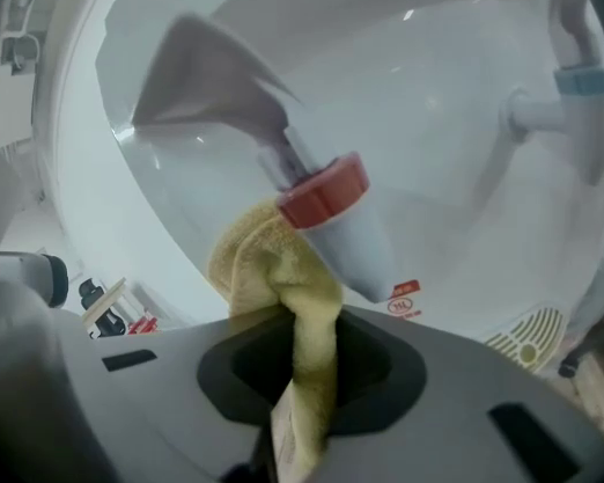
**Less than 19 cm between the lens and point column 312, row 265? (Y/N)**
Y

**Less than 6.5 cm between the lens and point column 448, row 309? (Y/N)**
N

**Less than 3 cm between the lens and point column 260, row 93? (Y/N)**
N

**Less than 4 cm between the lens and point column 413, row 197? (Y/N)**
N

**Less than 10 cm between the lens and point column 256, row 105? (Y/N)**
Y

